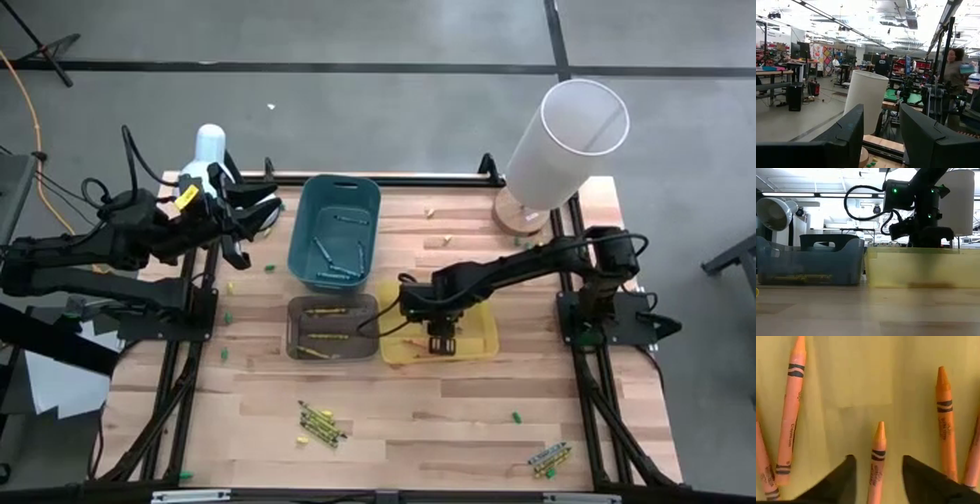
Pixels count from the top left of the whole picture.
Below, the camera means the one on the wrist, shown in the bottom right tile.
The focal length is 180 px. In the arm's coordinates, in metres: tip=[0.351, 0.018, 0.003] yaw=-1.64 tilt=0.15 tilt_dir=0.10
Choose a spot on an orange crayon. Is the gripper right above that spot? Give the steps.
Orange crayon: at (875, 473)
Where the gripper would land: (882, 460)
Offset right in the picture ≈ -0.004 m
Offset up in the picture ≈ -0.009 m
Picture right, in the arm's axes = (cos(yaw), sin(yaw)) = (cos(-1.64), sin(-1.64)) = (-0.069, -0.998)
Picture up, in the arm's axes = (-sin(yaw), cos(yaw)) = (0.998, -0.069)
Move = offset right · picture right + offset up · picture up = -0.004 · (-0.069, -0.998) + (-0.009) · (0.998, -0.069) = (-0.009, 0.005) m
New position = tip + move = (0.351, 0.018) + (-0.009, 0.005) = (0.342, 0.023) m
Distance to move = √((-0.009)² + 0.005²) = 0.010 m
Lined up (within 0.02 m)? 0.010 < 0.02, so yes
